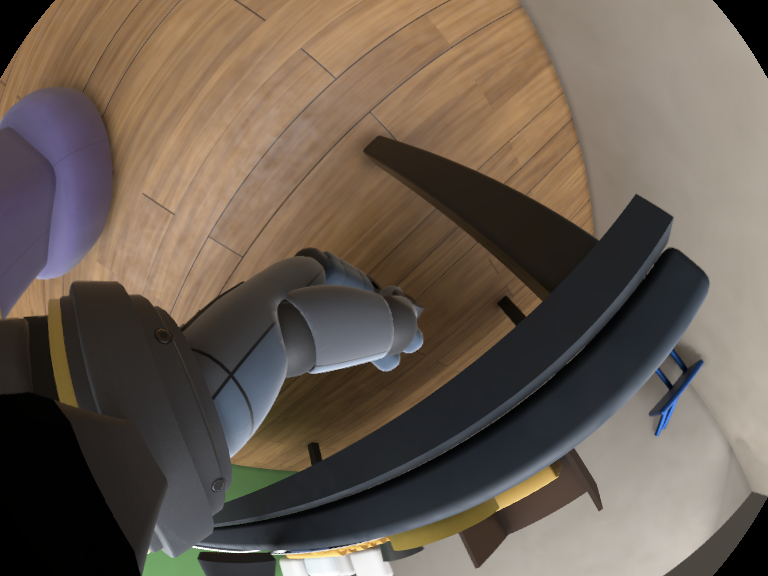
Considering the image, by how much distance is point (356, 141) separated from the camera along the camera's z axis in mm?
642

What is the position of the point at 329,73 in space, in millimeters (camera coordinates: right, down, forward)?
(-138, -542, 501)

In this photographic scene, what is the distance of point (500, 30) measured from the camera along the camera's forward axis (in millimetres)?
491

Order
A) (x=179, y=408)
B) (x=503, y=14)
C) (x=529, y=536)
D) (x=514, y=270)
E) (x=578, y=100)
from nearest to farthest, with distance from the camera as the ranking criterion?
(x=179, y=408) < (x=514, y=270) < (x=503, y=14) < (x=578, y=100) < (x=529, y=536)

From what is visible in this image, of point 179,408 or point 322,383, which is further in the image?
point 322,383

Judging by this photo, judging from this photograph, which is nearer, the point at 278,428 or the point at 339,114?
the point at 339,114

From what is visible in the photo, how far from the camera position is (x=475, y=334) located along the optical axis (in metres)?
1.430

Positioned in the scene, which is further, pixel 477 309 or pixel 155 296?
pixel 477 309

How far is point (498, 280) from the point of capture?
120.1 centimetres

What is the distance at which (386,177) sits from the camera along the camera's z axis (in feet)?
2.412

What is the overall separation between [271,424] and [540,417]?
65.94 inches

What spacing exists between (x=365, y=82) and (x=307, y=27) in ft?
0.735

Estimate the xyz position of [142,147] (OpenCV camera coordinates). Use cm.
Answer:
(-64.8, -37.7, 42.0)

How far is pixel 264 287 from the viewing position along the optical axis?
0.072m

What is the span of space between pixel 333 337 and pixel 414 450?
0.430ft

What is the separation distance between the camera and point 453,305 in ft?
3.930

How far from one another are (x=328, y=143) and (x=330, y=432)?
5.848 ft

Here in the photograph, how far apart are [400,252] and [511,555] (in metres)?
2.323

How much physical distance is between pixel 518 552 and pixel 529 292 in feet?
6.480

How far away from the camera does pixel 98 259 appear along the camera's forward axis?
510 mm

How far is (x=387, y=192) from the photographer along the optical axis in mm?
766

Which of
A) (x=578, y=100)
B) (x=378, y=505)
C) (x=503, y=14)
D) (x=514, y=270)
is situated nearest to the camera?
(x=378, y=505)

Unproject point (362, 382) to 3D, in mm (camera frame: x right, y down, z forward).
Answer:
(-116, 510, 1358)
